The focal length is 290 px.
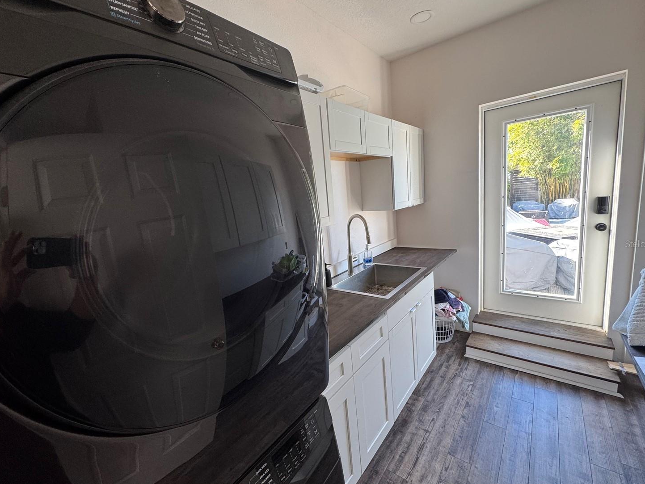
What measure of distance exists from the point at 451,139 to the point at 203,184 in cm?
283

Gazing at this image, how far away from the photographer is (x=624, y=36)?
2043 millimetres

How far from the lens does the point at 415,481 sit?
1.49 metres

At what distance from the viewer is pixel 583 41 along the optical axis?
217 centimetres

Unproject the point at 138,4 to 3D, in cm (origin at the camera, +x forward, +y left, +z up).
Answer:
(41, 27, 34)

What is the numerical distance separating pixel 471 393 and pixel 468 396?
0.13 feet

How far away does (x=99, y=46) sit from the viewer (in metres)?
0.36

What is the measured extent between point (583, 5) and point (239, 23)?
2399mm

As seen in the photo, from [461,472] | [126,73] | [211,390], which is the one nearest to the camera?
[126,73]

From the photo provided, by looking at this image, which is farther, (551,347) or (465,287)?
(465,287)

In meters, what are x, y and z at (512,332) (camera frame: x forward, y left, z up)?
(2.59, -1.64, -0.79)

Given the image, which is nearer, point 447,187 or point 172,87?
point 172,87

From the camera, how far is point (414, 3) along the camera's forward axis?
2.07 metres

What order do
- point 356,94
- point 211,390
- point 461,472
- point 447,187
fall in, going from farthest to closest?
point 447,187
point 356,94
point 461,472
point 211,390

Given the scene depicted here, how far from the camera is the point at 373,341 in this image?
1.47m

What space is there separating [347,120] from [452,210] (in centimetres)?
158

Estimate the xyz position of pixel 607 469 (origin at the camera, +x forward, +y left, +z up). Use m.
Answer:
(1.52, -1.43, -1.15)

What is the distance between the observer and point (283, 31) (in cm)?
178

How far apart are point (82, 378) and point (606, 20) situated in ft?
10.8

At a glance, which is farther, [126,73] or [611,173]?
[611,173]

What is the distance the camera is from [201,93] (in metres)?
0.45

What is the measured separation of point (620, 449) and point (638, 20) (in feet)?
8.60

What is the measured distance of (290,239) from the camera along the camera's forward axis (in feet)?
1.83
